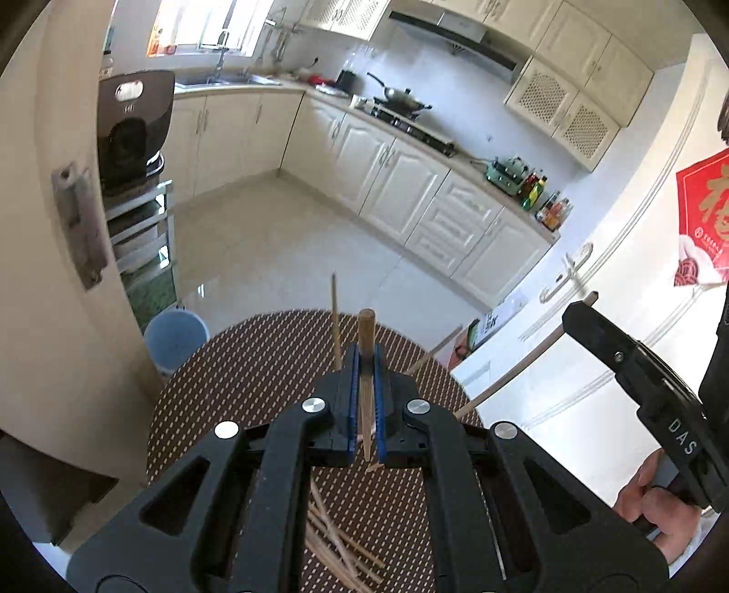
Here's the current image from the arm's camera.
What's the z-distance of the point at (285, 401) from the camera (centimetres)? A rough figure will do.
Around 37 cm.
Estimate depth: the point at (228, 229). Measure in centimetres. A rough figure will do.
Looks like 149 cm.
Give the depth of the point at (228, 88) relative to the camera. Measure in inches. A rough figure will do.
About 44 in.
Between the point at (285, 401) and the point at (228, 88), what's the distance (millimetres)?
Around 1579 mm, point to point.
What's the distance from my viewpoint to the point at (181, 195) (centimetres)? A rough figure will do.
It's 135 cm away.
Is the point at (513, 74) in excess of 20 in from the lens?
Yes
